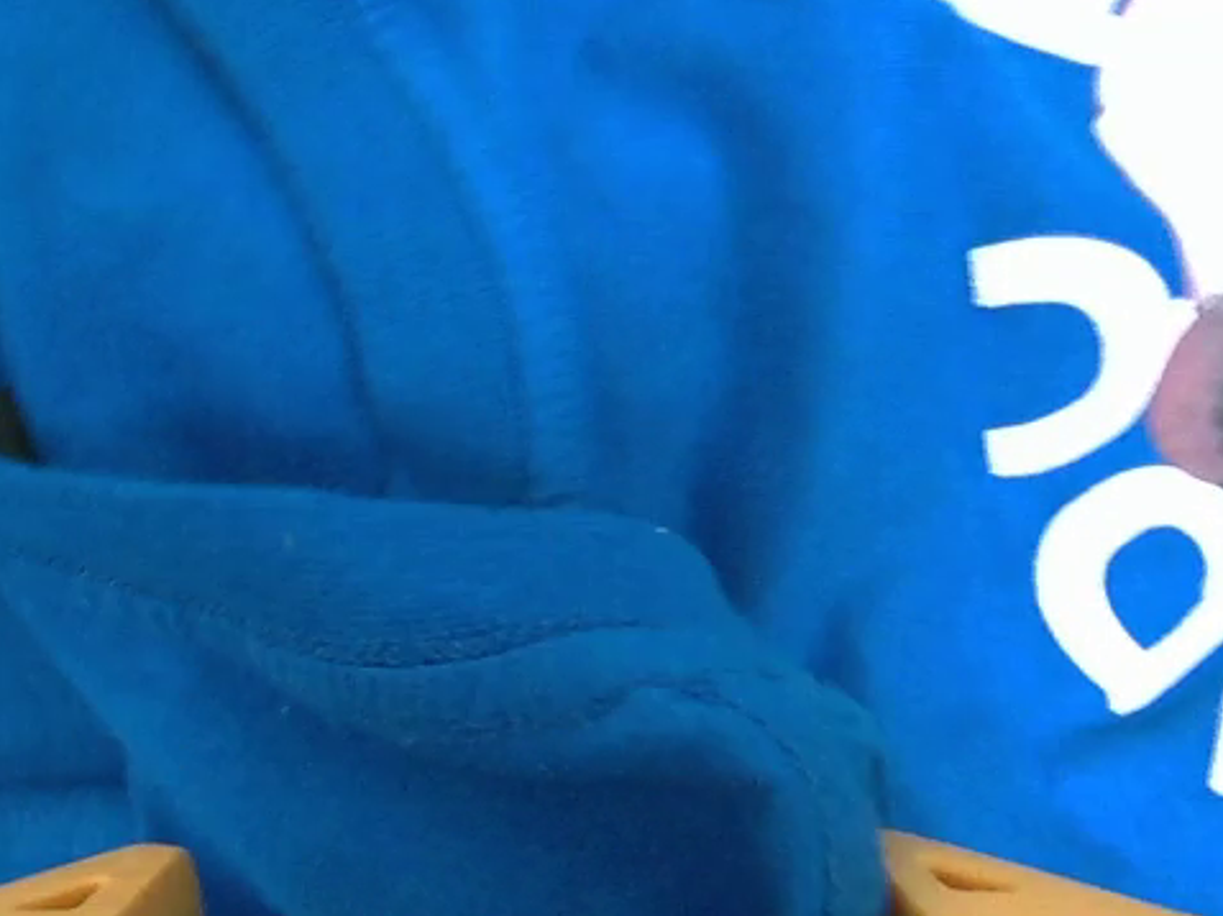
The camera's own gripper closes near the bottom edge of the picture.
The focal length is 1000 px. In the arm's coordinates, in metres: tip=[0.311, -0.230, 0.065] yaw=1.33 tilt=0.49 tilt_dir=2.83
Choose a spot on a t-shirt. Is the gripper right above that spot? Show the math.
T-shirt: at (510, 735)
Where the gripper would land: (504, 881)
Offset right in the image ~ 0.000 m
Offset up in the image ~ 0.016 m
Image right, in the arm's axes = (cos(yaw), sin(yaw)) = (cos(1.33), sin(1.33)) = (0.238, 0.971)
Image up, in the arm's axes = (-sin(yaw), cos(yaw)) = (-0.971, 0.238)
Move = offset right * image right + offset up * image up = 0.000 * (0.238, 0.971) + 0.016 * (-0.971, 0.238) = (-0.016, 0.004) m
Goal = tip + move = (0.311, -0.230) + (-0.016, 0.004) = (0.295, -0.226) m
Distance to move = sqrt((-0.016)**2 + 0.004**2) = 0.016 m
Lined up (within 0.02 m)? 0.016 < 0.02, so yes
